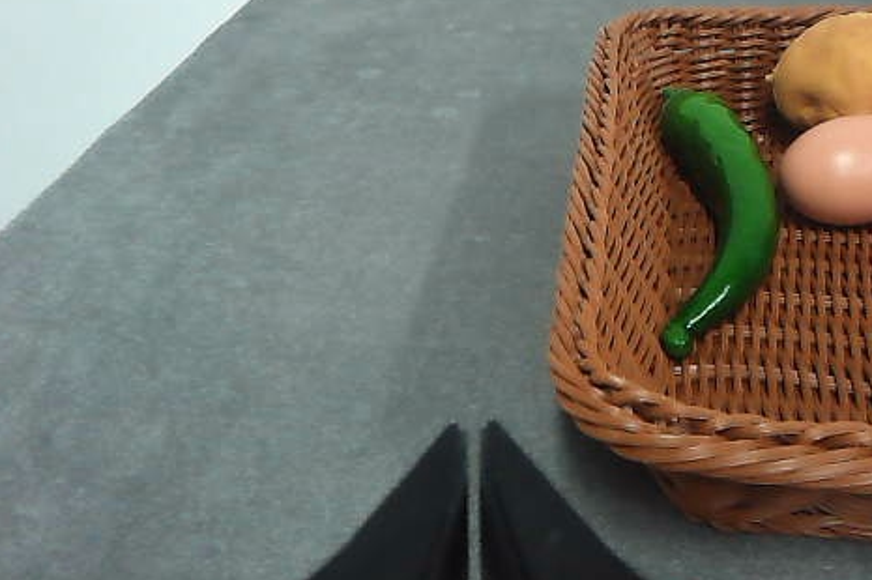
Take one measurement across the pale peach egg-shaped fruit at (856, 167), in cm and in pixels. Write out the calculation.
Real span ≈ 4.3 cm
Endpoints: (856, 116), (856, 225)
Span in pixels = 225 - 116 = 109 px
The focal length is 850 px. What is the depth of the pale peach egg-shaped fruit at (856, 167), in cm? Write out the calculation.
Distance from the camera = focal length * real span / span in pixels = 850 * 4.3 / 109 = 33.5 cm
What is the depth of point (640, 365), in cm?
27.2
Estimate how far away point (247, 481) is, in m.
0.271
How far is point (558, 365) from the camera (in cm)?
22.1
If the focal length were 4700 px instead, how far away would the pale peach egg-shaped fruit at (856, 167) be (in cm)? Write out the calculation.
Distance from the camera = focal length * real span / span in pixels = 4700 * 4.3 / 109 = 185.4 cm
